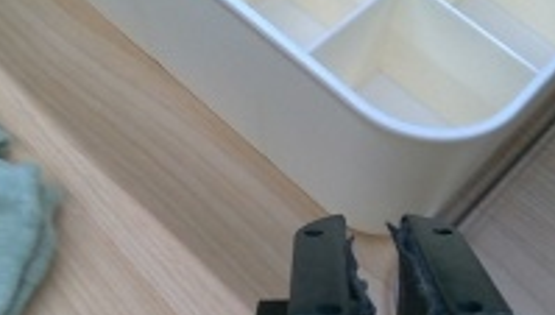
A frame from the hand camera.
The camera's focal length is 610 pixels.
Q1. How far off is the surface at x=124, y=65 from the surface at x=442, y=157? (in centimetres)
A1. 14.0 cm

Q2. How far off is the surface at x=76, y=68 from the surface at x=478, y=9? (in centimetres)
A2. 16.2 cm

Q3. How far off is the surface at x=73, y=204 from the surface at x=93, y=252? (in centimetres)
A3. 1.9 cm

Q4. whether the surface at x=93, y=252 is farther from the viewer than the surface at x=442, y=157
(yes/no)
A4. yes

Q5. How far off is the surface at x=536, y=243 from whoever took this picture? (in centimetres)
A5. 20.6 cm

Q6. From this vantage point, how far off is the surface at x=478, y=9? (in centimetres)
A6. 25.5 cm

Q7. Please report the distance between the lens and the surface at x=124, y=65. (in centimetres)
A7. 24.0 cm

